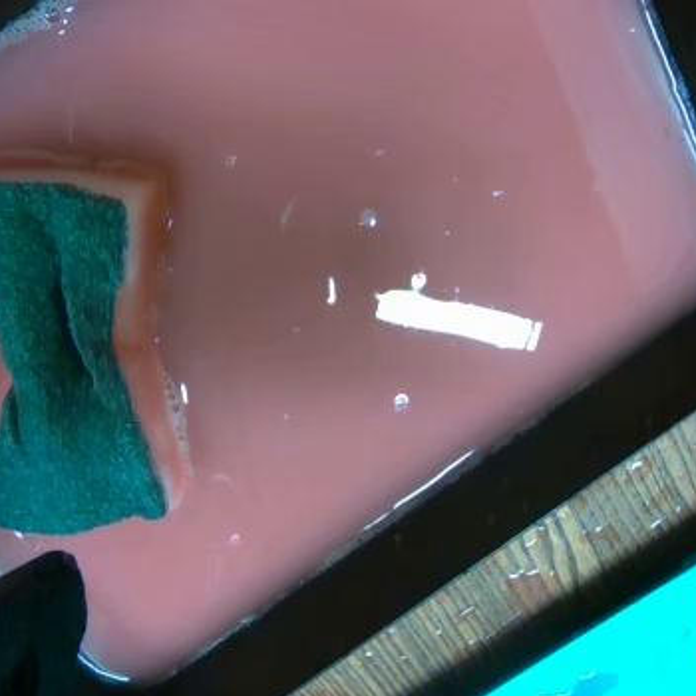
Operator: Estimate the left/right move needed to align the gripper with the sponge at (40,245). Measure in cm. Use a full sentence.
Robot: I need to move sideways to line up with the sponge at (40,245), and the move is 8.2 cm left.
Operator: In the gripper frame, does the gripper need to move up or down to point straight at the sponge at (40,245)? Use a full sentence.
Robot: For pointing at the sponge at (40,245), the required vertical shift in gripper coordinates is up.
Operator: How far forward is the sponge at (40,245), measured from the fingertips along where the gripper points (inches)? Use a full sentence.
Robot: For the fingertips to be even with the sponge at (40,245), the arm must advance 2.9 in.
